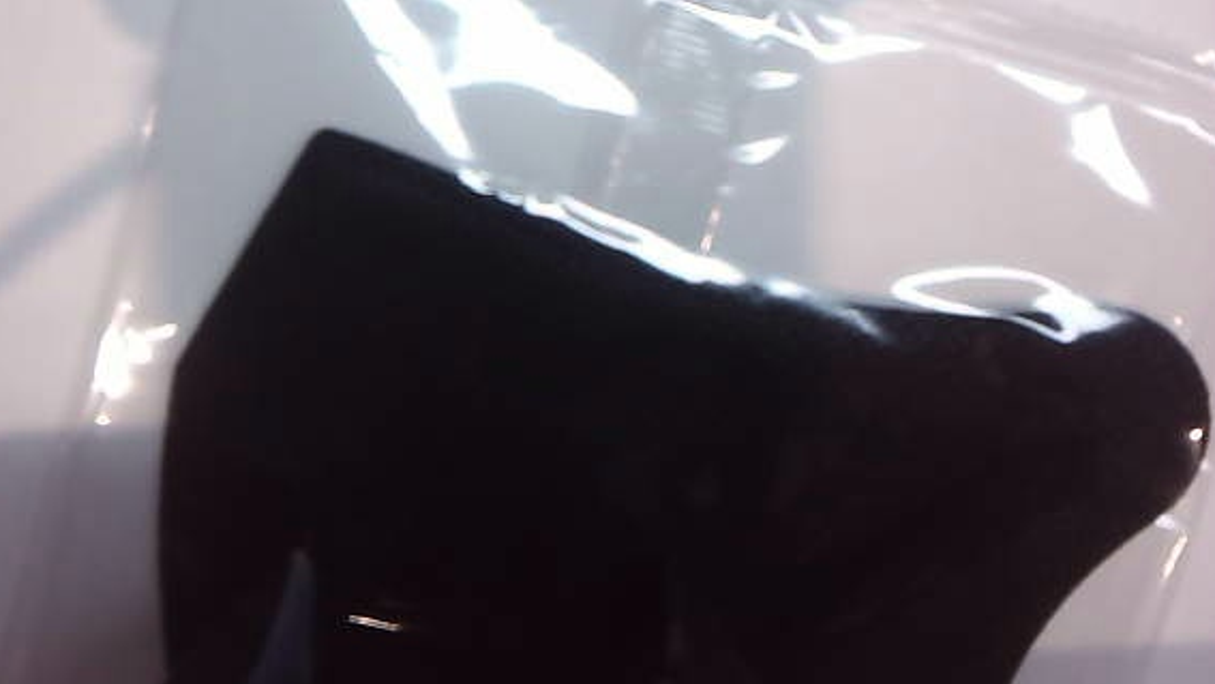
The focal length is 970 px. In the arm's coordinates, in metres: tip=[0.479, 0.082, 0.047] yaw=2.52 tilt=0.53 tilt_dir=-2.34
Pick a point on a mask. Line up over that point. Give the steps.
Mask: pixel (665, 481)
Going straight down, the gripper lands at: (479, 566)
Error right in the picture ≈ 0.019 m
Error up in the picture ≈ 0.008 m
Picture right, in the arm's axes = (cos(yaw), sin(yaw)) = (cos(2.52), sin(2.52)) = (-0.813, 0.582)
Picture up, in the arm's axes = (-sin(yaw), cos(yaw)) = (-0.582, -0.813)
Move = error right × picture right + error up × picture up = 0.019 × (-0.813, 0.582) + 0.008 × (-0.582, -0.813) = (-0.020, 0.005) m
Goal = tip + move = (0.479, 0.082) + (-0.020, 0.005) = (0.459, 0.087) m
Length of the move = √((-0.020)² + 0.005²) = 0.021 m
Already lined up (within 0.02 m)? 0.021 ≥ 0.02, so no
